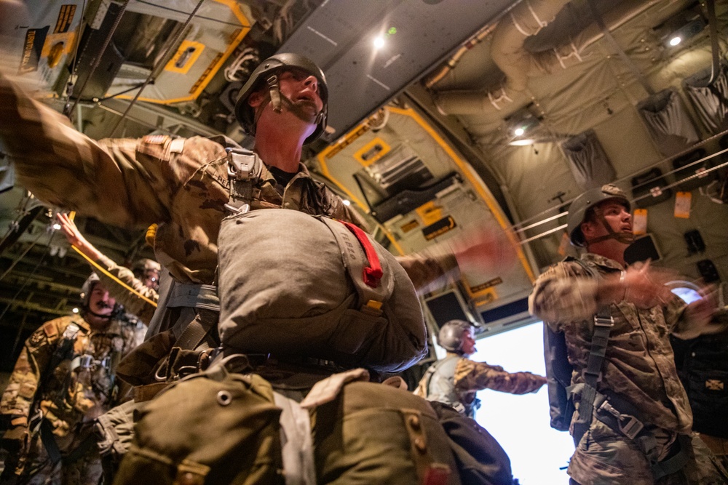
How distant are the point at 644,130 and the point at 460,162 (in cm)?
187

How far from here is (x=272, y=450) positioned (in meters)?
0.87

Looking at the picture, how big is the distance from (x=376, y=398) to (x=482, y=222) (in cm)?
102

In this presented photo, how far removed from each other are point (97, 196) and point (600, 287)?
7.72 feet

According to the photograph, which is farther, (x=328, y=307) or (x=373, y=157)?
(x=373, y=157)

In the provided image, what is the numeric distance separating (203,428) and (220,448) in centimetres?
5

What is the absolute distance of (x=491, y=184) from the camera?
552 cm

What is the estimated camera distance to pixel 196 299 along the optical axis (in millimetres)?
1449

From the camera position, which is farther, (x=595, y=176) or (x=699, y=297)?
(x=595, y=176)

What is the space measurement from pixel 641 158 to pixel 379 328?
4599 millimetres

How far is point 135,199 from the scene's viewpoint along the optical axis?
1540 mm

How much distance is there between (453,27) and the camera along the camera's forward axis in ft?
11.6

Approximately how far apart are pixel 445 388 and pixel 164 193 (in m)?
4.32

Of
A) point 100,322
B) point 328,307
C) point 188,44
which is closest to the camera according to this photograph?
point 328,307

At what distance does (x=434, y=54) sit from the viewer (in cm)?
368

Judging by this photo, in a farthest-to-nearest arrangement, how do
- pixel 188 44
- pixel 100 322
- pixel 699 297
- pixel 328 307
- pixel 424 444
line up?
pixel 100 322 > pixel 188 44 > pixel 699 297 > pixel 328 307 > pixel 424 444

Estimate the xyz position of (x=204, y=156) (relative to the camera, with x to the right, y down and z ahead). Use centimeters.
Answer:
(-57, -31, 162)

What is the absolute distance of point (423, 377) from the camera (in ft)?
18.8

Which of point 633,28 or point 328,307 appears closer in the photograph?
point 328,307

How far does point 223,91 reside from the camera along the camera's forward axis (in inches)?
178

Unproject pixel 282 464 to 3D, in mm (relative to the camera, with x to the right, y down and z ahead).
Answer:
(-158, 427, 871)

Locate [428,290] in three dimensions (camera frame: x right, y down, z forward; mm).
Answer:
(272, 202, 1906)

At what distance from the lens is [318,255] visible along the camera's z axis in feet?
3.77
